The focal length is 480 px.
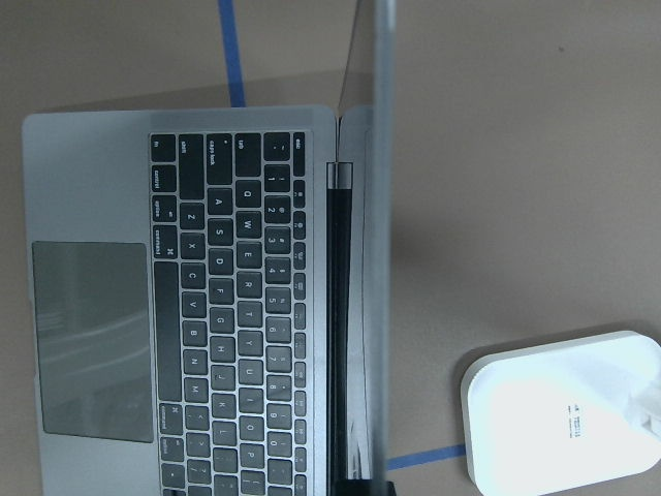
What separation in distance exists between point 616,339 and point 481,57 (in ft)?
0.805

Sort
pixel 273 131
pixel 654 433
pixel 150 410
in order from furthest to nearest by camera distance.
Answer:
pixel 654 433
pixel 150 410
pixel 273 131

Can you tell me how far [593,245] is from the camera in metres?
0.382

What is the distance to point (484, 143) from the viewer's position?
0.362 metres

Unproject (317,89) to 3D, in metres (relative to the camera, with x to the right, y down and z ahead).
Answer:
(-0.009, -0.115, 0.342)

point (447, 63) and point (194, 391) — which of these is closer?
point (194, 391)

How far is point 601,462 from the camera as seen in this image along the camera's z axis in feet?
1.278

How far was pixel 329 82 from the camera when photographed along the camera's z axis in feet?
1.124

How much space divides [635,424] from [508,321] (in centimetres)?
13.6

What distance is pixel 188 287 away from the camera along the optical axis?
0.319 meters

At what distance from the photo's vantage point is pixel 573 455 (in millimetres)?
386

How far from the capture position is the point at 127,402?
33.3 cm

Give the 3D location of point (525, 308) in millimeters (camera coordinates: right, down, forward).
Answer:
(154, 46, 380)

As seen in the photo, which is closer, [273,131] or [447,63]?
[273,131]

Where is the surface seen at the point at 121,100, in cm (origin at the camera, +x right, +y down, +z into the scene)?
(-14.3, -10.2, 32.7)

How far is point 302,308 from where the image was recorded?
1.018 ft

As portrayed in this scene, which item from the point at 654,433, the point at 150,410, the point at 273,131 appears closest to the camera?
the point at 273,131

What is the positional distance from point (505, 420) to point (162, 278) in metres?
0.280

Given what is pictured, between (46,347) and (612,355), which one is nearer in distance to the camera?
(46,347)

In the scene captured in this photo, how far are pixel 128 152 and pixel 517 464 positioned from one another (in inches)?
14.69

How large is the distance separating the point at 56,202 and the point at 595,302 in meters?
0.410

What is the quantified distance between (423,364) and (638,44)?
29.8cm

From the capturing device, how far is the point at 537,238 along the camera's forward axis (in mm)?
375
